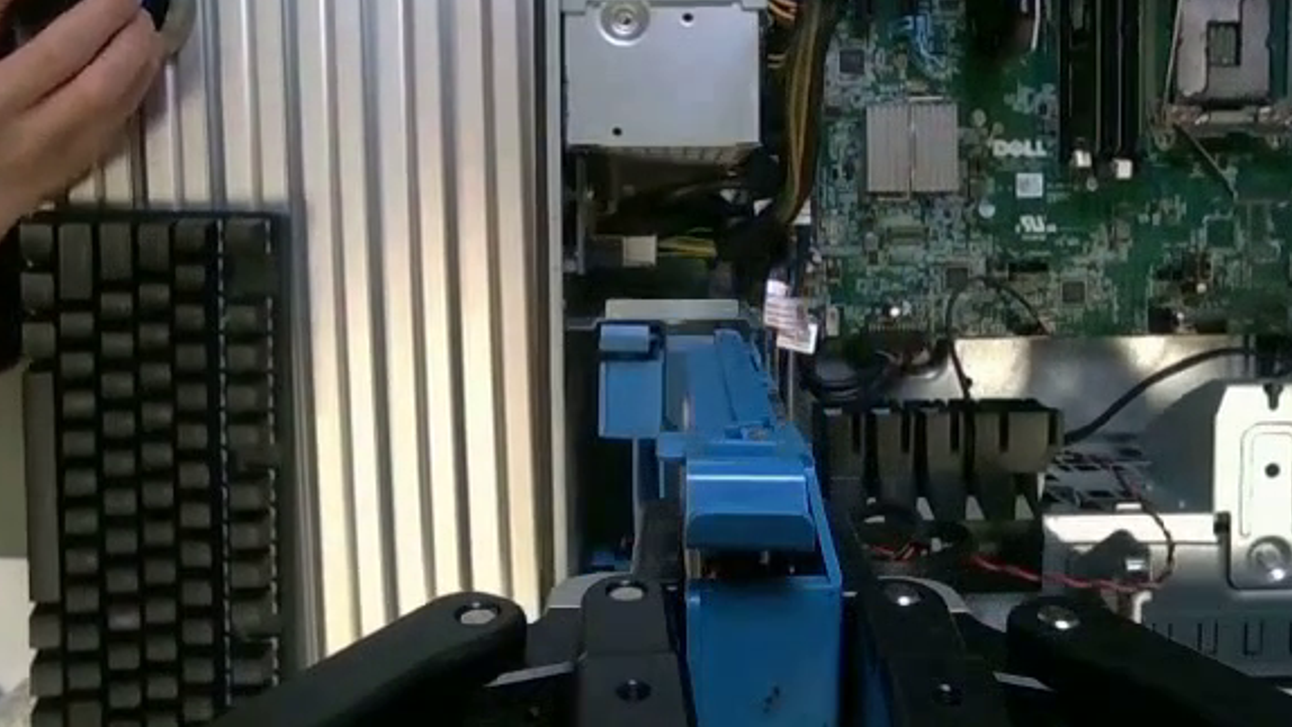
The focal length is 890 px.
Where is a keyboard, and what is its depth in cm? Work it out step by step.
Location: (154, 347)
Endpoints: (28, 498), (277, 491)
Span in the image = √((277 − 28)² + (498 − 491)²) = 249 px
Physical span ≈ 11.9 cm
Distance from the camera = focal length × physical span ÷ span in the image = 890 × 11.9 ÷ 249 = 42.5 cm
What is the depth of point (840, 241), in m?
0.44
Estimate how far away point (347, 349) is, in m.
0.46
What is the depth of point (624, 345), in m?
0.30
